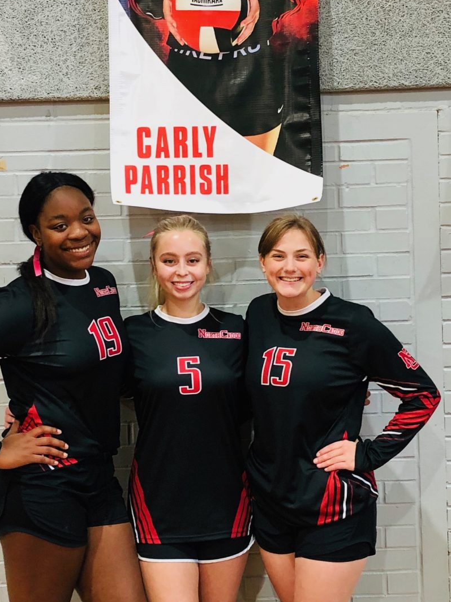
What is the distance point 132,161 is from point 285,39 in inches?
24.3

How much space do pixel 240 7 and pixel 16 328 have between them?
124 cm

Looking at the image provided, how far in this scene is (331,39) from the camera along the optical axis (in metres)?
3.30

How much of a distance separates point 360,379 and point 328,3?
1209mm

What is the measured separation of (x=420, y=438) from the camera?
11.0 ft

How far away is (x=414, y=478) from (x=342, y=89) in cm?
127

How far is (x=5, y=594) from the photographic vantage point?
3.36 m

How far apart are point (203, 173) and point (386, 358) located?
2.74ft

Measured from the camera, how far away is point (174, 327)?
9.89 feet

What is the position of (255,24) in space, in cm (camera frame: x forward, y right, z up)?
(325, 9, 87)

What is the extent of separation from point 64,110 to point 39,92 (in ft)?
0.31

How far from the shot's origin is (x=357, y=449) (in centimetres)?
294

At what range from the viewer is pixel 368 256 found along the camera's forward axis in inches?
131

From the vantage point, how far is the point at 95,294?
117 inches

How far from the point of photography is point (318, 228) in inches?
131

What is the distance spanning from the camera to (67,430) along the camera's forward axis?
2.93 meters

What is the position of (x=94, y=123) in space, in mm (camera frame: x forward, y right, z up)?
(3299, -421, 567)

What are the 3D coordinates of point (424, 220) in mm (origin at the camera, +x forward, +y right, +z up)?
(3328, 638, 260)
